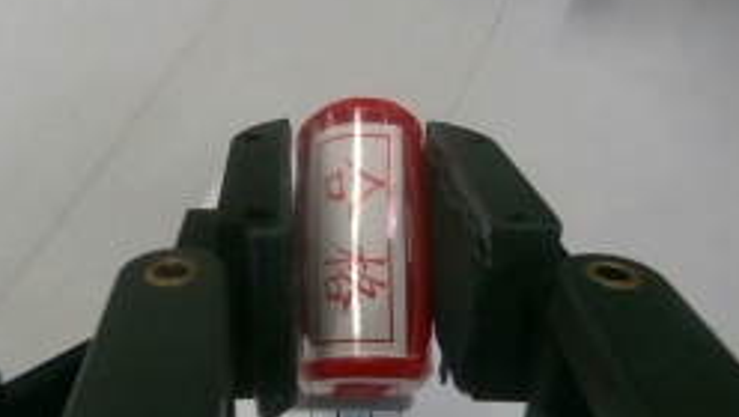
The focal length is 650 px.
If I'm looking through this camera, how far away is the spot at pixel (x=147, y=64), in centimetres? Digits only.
22

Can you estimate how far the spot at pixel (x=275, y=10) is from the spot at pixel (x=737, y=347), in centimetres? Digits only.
18

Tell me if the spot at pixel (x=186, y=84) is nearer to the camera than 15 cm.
nope

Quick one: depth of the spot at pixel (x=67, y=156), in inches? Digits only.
8

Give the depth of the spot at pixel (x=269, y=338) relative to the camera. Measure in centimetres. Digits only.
9

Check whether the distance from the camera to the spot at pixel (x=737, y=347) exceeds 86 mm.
yep

